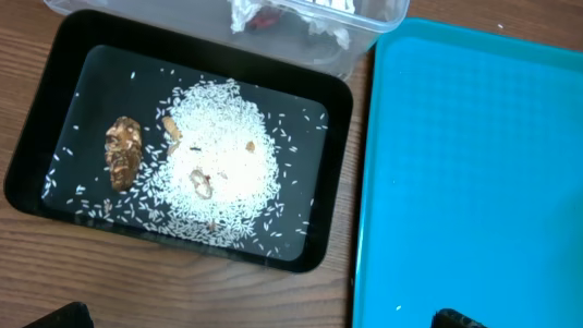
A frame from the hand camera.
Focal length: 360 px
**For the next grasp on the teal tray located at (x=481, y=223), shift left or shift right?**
Right

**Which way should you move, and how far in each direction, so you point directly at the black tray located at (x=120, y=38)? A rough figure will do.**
Left: 13 cm / up: 6 cm

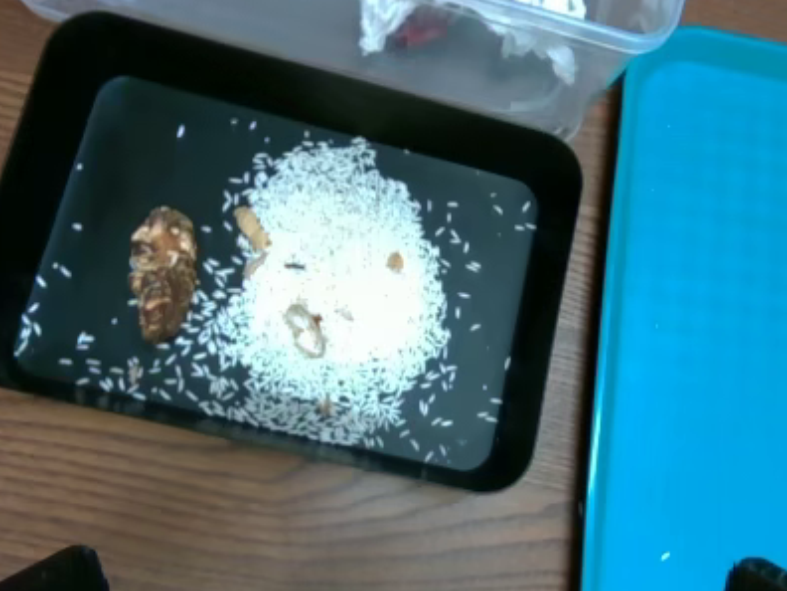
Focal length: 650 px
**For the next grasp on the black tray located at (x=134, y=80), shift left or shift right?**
Left

